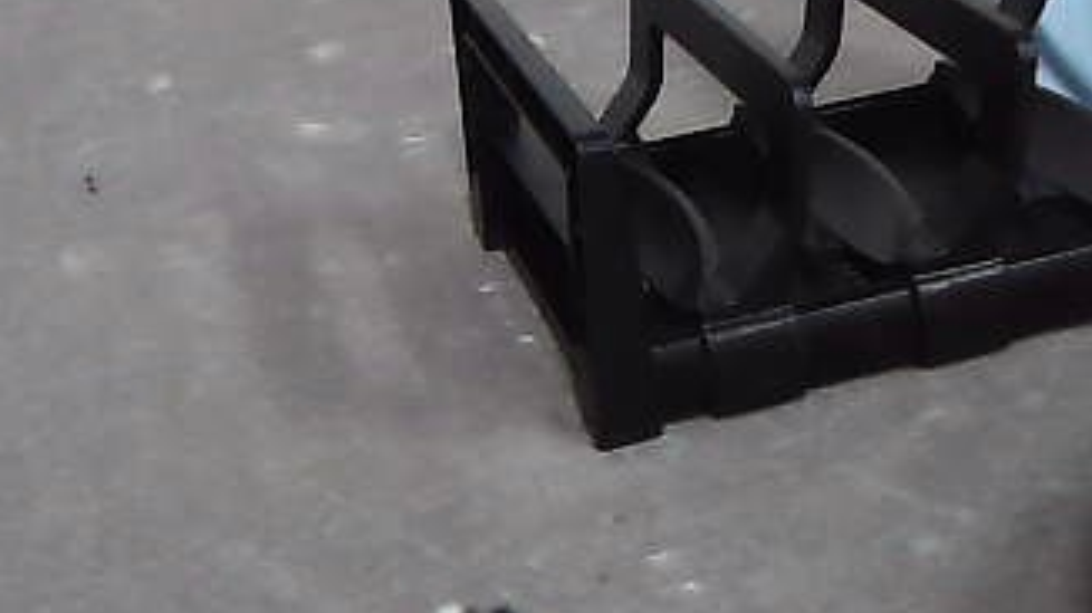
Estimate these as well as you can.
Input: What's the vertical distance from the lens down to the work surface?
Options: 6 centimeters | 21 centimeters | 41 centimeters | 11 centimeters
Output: 21 centimeters
